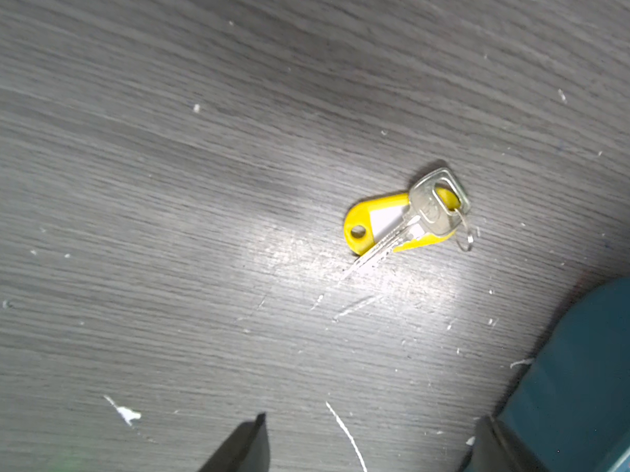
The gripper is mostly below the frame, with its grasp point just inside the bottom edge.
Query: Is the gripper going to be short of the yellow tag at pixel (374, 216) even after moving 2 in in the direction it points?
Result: yep
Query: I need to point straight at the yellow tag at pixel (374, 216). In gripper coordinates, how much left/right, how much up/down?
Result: 0.2 in right; 1.4 in up
